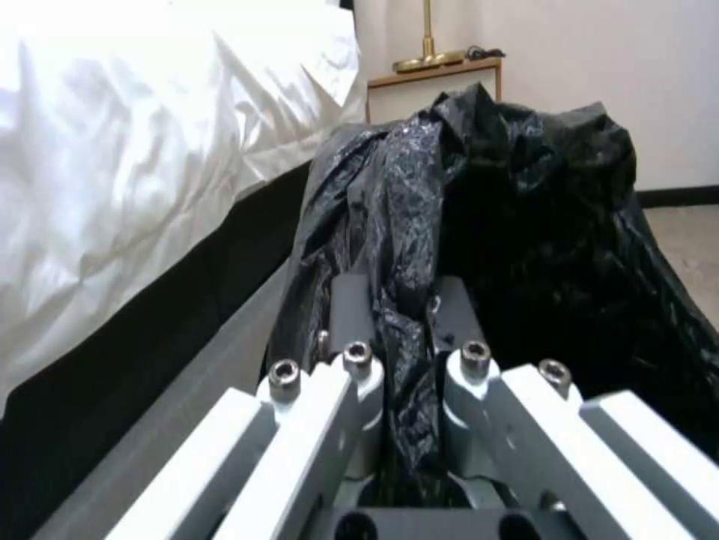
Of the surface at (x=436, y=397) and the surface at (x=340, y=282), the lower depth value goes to the surface at (x=436, y=397).
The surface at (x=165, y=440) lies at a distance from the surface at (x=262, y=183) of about 35.2 centimetres.
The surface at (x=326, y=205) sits 15.2 centimetres from the camera.
